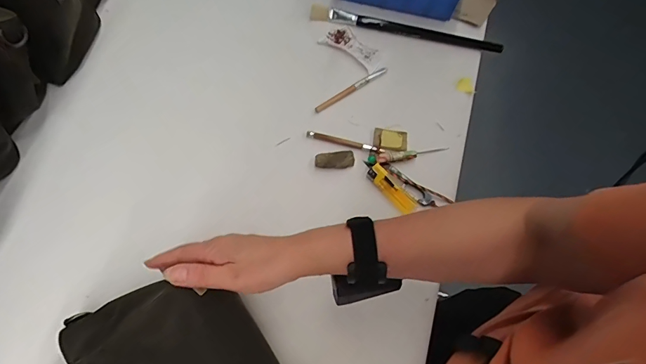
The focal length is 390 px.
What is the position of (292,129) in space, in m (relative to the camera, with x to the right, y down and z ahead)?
(-0.043, -0.073, 0.549)

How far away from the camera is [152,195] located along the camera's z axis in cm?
52.2

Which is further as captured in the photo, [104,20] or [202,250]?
[104,20]

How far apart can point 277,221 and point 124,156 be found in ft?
0.732

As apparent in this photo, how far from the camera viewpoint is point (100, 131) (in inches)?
21.21

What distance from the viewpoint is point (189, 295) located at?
35.4 centimetres

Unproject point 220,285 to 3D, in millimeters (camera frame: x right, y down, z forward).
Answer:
(-92, 93, 352)

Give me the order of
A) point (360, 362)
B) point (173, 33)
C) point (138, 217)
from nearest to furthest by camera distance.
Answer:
point (360, 362)
point (138, 217)
point (173, 33)

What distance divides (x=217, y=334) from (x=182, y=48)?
0.446 meters

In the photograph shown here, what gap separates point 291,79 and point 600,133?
1.477 ft

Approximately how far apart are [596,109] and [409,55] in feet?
0.853

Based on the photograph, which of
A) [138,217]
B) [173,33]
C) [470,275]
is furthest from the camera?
[173,33]

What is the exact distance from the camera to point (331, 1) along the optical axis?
63.8 centimetres

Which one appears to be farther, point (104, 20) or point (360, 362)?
point (104, 20)

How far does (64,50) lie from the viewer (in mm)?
523

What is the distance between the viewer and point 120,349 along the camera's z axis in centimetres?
38.3

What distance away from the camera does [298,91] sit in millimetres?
567

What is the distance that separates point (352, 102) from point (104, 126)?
347 mm

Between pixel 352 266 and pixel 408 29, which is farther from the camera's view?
pixel 408 29

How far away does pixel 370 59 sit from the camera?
59.4cm

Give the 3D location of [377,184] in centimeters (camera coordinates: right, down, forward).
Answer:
(7.2, 0.3, 52.4)

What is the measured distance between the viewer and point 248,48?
610mm

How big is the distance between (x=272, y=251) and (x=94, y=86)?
15.78 inches
